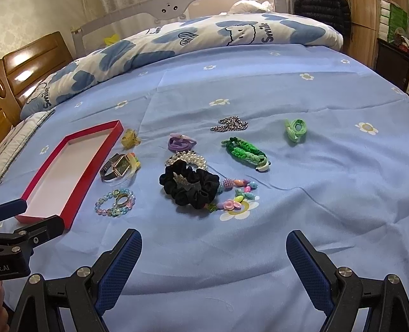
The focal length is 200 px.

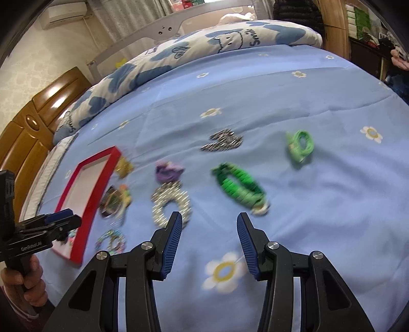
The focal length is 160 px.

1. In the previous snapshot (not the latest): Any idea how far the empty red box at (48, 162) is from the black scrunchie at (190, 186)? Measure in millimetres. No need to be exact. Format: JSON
{"value_mm": 424}
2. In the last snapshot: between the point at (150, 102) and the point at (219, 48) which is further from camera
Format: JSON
{"value": "point at (219, 48)"}
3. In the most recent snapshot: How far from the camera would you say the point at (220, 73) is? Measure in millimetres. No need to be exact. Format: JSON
{"value_mm": 477}
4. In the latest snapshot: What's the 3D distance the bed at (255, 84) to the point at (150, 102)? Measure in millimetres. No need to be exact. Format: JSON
{"value_mm": 358}
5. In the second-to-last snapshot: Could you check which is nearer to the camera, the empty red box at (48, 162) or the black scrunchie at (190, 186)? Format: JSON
{"value": "black scrunchie"}
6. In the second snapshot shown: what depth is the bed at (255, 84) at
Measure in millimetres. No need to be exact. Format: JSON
{"value_mm": 355}
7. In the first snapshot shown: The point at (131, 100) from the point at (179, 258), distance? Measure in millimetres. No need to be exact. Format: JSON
{"value_mm": 536}
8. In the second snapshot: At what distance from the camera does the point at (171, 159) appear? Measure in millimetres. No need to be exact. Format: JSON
{"value_mm": 271}
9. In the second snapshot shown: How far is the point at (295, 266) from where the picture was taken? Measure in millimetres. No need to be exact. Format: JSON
{"value_mm": 62}
